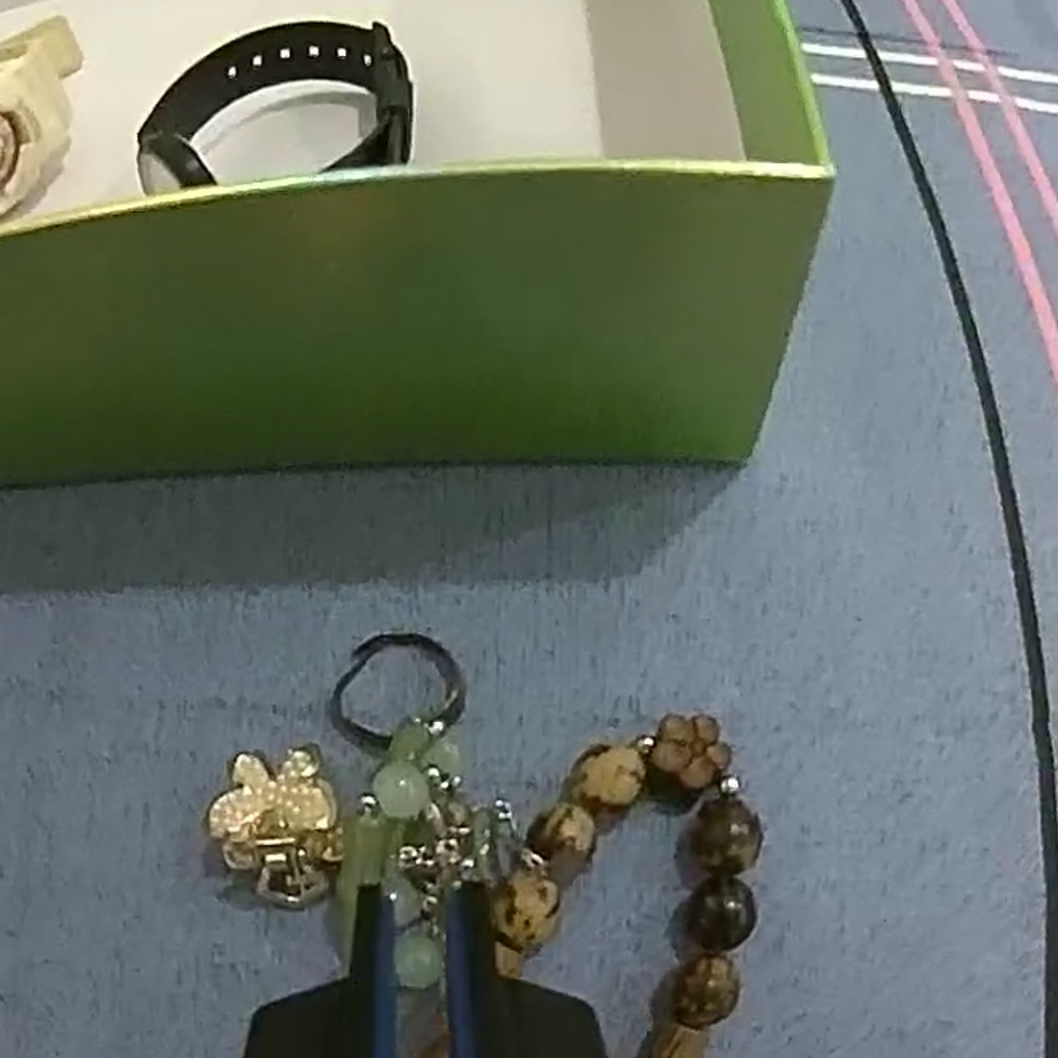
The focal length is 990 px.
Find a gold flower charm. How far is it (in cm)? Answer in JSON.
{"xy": [277, 825], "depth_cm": 14.8}
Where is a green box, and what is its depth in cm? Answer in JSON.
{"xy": [580, 276], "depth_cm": 12.3}
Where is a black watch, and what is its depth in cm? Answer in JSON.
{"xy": [285, 52], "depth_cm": 20.0}
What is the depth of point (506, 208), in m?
0.11
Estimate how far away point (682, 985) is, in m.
0.14
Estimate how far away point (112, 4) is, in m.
0.24
